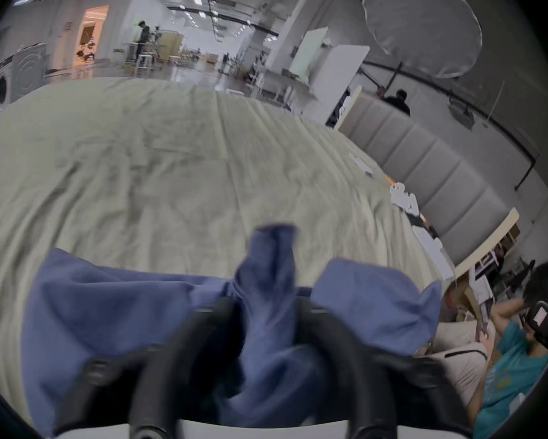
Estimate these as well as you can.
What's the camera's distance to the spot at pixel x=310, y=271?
Approx. 211 mm.
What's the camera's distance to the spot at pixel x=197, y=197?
Approx. 213 mm.
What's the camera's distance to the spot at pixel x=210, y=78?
Approx. 3622 mm.
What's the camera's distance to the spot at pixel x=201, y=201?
Approx. 212 mm.
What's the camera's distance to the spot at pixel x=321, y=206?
Approx. 329 mm.
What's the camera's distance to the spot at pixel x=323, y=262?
Approx. 230 mm.
